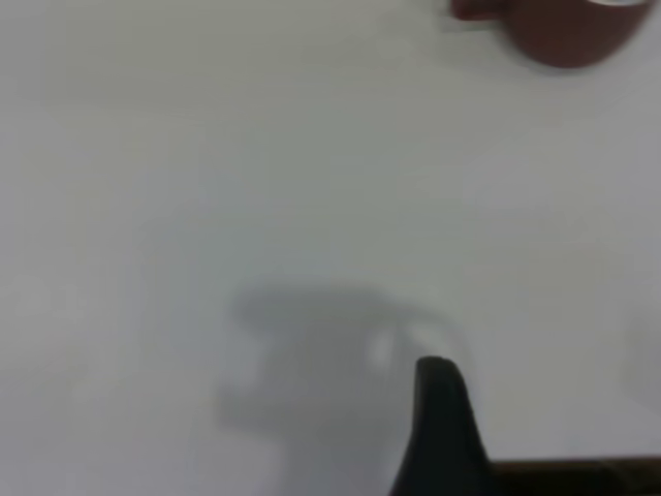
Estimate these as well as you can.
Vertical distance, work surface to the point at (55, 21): 0.0 cm
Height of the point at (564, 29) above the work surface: 5.9 cm
